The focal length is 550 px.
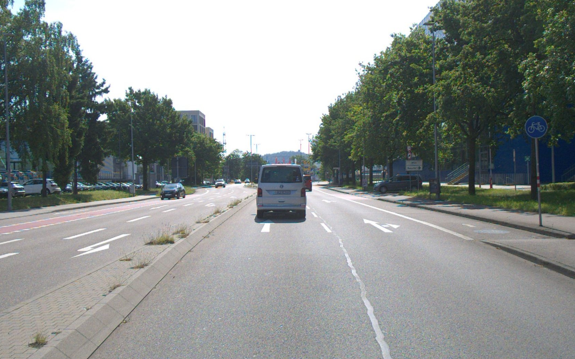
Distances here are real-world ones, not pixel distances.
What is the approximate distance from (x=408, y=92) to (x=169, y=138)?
43203mm

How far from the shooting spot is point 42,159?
1528 inches

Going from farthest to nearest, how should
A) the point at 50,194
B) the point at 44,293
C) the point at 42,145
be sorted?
the point at 50,194 → the point at 42,145 → the point at 44,293

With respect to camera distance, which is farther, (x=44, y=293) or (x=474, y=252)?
(x=474, y=252)

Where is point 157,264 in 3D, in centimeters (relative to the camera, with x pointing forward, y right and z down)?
(848, -198, 124)

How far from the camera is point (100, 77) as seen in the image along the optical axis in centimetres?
5302

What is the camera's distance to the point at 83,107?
4362 cm

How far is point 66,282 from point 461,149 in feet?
118

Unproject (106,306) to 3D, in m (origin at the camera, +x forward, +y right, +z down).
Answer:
(5.79, -1.88, 1.26)

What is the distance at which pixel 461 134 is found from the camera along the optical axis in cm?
4010

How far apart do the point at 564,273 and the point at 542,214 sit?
34.8ft

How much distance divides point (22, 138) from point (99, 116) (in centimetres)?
1647

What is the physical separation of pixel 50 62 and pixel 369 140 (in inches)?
1319

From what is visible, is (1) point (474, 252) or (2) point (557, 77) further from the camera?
(2) point (557, 77)

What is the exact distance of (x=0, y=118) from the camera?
3694 cm

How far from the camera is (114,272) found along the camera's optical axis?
26.1 ft

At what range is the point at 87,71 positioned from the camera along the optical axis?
5322cm

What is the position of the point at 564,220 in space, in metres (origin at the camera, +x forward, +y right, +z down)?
(16.25, 8.19, 1.14)

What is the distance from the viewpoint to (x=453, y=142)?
44.9 metres

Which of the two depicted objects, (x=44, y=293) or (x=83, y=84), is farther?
(x=83, y=84)

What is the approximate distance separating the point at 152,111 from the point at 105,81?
23.3m

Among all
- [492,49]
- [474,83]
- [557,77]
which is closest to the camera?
[557,77]

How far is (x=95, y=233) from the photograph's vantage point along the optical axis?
1661cm
